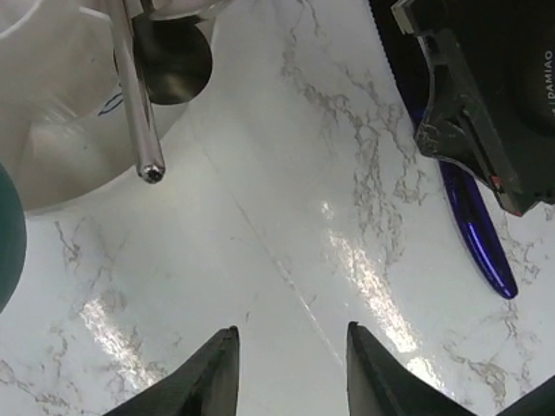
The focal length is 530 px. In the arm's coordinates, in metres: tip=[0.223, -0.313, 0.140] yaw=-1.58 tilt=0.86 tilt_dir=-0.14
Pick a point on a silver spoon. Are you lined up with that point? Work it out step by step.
Silver spoon: at (191, 3)
Going straight down, the gripper lands at: (257, 304)
Error right in the picture ≈ -0.027 m
Error up in the picture ≈ 0.102 m
Picture right, in the arm's axes = (cos(yaw), sin(yaw)) = (cos(-1.58), sin(-1.58)) = (-0.009, -1.000)
Picture up, in the arm's axes = (-sin(yaw), cos(yaw)) = (1.000, -0.009)
Move = error right × picture right + error up × picture up = -0.027 × (-0.009, -1.000) + 0.102 × (1.000, -0.009) = (0.102, 0.026) m
New position = tip + move = (0.223, -0.313) + (0.102, 0.026) = (0.325, -0.287) m
Distance to move = √(0.102² + 0.026²) = 0.105 m
Lined up (within 0.02 m)? 0.105 ≥ 0.02, so no
